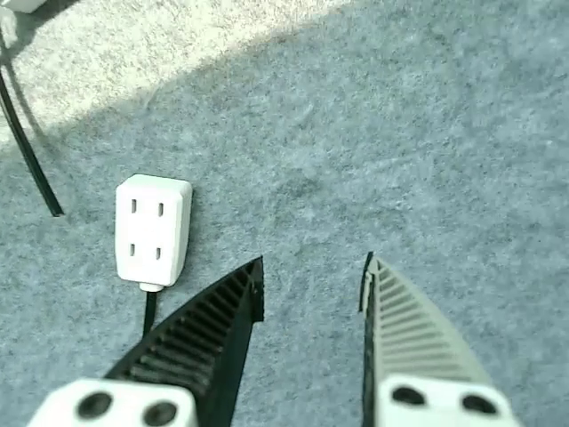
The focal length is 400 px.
Please compare the point at (492, 341) and the white socket at (153, 229) and say which is nearer to the camera. Answer in a sentence.

That's the white socket at (153, 229).

What's the spatial distance between the white socket at (153, 229) and the grey carpet at (427, 133)? Round it. Tell me briefly.

5 inches

Where along the depth axis is the grey carpet at (427, 133), counting from the camera? Round it. Tell me briefly.

Approximately 8 inches.

Given the point at (532, 47) and the point at (502, 275), return the one farther from the camera. Answer in a sentence.

The point at (502, 275) is the farther one.

Need depth of the point at (308, 227) from the camera. Round it. Answer in a sentence.

Its depth is about 8 inches.

Checking: how far is the point at (217, 160) from my camera right now? Round it. Tell me briefly.

Depth: 8 inches.

